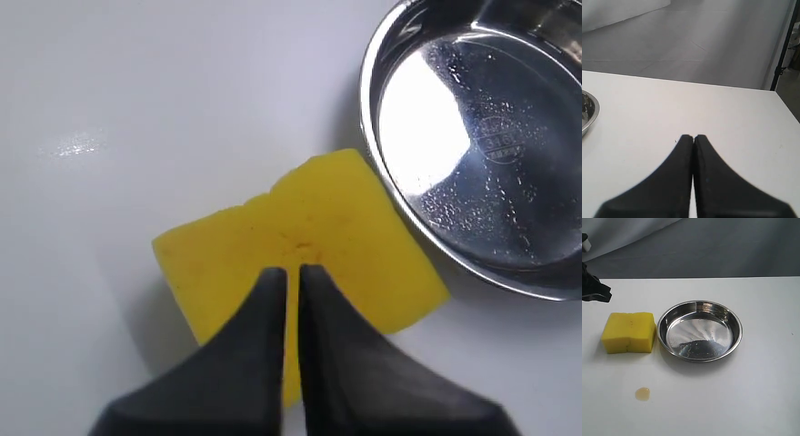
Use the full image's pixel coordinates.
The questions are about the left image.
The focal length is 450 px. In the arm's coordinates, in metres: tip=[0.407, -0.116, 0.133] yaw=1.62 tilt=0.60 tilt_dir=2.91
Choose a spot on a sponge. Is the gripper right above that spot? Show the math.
Sponge: pixel (363, 246)
Spot straight below the gripper: (242, 305)
Error right in the image: about 0.059 m
Error up in the image: about 0.031 m
Image right, in the arm's axes = (cos(yaw), sin(yaw)) = (cos(1.62), sin(1.62)) = (-0.049, 0.999)
Image up, in the arm's axes = (-sin(yaw), cos(yaw)) = (-0.999, -0.049)
Move = error right * image right + error up * image up = 0.059 * (-0.049, 0.999) + 0.031 * (-0.999, -0.049) = (-0.034, 0.057) m
Target = tip + move = (0.407, -0.116) + (-0.034, 0.057) = (0.373, -0.059) m
Distance to move = sqrt((-0.034)^2 + 0.057^2) = 0.066 m
Lined up (within 0.02 m)? 0.066 >= 0.02, so no
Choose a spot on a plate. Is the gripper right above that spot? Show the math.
Plate: pixel (369, 102)
Spot straight below the gripper: (242, 305)
Error right in the image: about 0.075 m
Error up in the image: about 0.127 m
Image right, in the arm's axes = (cos(yaw), sin(yaw)) = (cos(1.62), sin(1.62)) = (-0.049, 0.999)
Image up, in the arm's axes = (-sin(yaw), cos(yaw)) = (-0.999, -0.049)
Move = error right * image right + error up * image up = 0.075 * (-0.049, 0.999) + 0.127 * (-0.999, -0.049) = (-0.131, 0.069) m
Target = tip + move = (0.407, -0.116) + (-0.131, 0.069) = (0.276, -0.047) m
Distance to move = sqrt((-0.131)^2 + 0.069^2) = 0.148 m
Lined up (within 0.02 m)? 0.148 >= 0.02, so no
